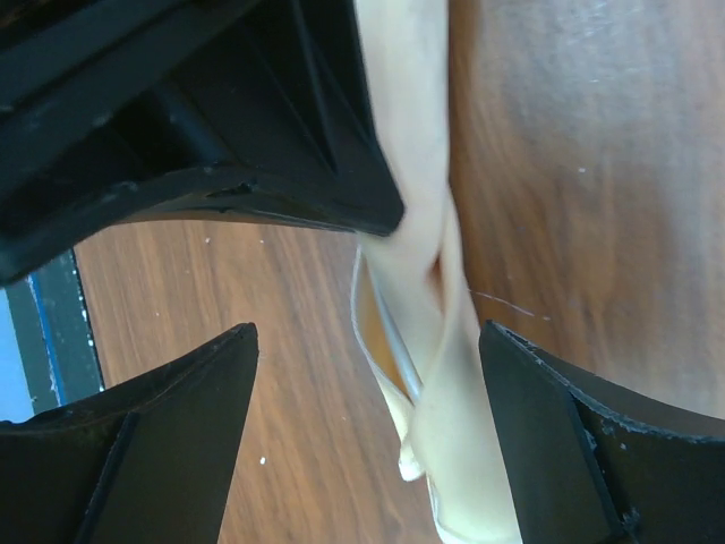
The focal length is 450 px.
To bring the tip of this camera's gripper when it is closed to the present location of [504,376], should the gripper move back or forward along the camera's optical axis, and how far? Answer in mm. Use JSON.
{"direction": "back", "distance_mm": 27}

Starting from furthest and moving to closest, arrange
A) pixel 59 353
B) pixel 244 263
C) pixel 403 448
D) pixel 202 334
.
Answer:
pixel 59 353, pixel 202 334, pixel 244 263, pixel 403 448

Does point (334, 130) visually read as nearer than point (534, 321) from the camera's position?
Yes

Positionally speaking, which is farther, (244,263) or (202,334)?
(202,334)

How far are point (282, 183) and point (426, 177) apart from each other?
0.11 meters

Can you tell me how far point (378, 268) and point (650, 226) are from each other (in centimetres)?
11.5

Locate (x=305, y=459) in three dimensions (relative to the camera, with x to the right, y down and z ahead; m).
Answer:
(-0.042, 0.114, 0.280)

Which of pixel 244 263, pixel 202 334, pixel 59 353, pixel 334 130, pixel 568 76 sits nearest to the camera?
pixel 334 130

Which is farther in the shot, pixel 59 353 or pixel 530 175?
pixel 59 353

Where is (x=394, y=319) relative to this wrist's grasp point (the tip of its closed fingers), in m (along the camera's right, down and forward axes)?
(0.009, -0.004, 0.003)

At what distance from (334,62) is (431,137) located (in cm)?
8.6

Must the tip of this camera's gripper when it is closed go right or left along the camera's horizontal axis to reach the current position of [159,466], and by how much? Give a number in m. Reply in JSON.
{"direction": "left", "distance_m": 0.038}

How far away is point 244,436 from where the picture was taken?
303 mm

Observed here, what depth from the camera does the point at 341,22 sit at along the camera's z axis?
0.11 metres

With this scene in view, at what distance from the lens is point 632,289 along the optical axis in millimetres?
184

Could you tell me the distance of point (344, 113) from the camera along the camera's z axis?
125 millimetres

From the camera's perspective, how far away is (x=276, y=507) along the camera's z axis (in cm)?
29.7

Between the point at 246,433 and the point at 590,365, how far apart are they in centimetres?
22.0

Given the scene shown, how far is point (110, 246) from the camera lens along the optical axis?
0.34 m

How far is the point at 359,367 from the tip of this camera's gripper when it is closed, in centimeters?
10.7

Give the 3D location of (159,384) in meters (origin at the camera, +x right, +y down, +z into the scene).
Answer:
(-0.044, 0.022, 0.091)

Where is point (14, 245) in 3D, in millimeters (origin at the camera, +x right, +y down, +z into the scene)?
(-38, -4, 47)

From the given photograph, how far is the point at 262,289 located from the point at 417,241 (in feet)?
0.50

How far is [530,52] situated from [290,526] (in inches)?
12.07

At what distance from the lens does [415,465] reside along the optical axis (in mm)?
160

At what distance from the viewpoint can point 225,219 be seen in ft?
0.36

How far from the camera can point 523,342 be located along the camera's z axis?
12.2cm
